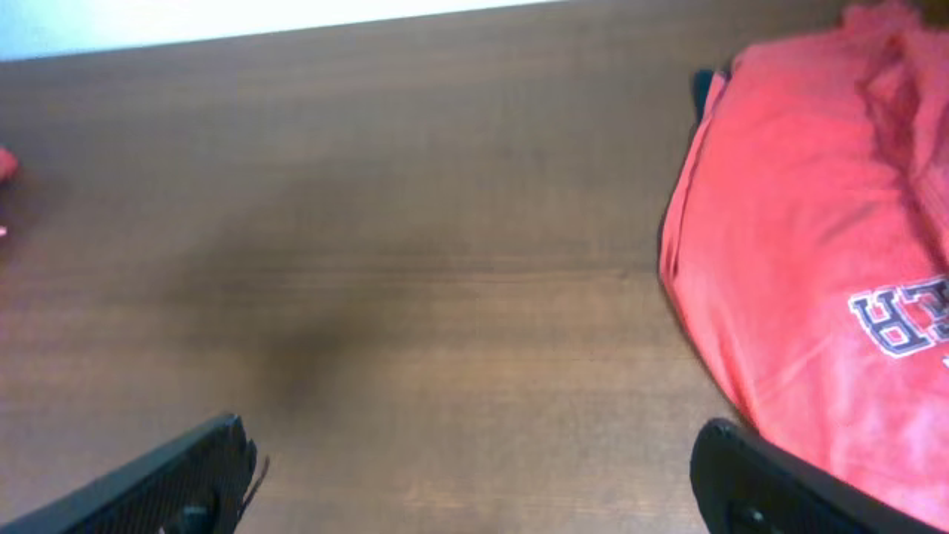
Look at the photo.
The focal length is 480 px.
Say whether the arm needs to shift left or right to align with the fabric at (805,232).
right
From the camera, how far is the fabric at (805,232) in inches?
15.6 inches
